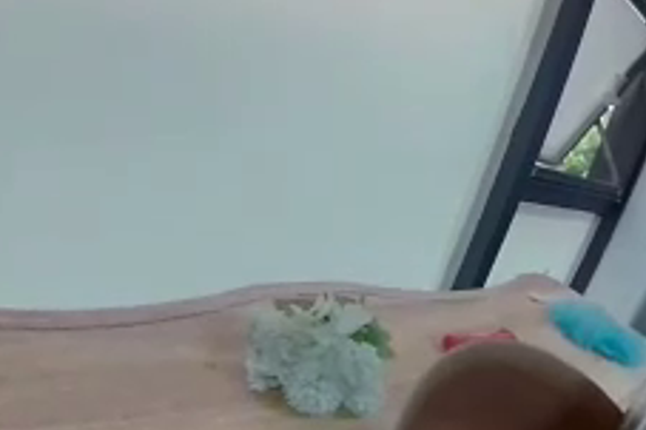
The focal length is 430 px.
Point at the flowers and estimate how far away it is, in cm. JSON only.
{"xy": [317, 360], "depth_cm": 38.0}
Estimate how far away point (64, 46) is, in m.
0.56
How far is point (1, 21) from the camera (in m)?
0.48
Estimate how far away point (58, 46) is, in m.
0.55
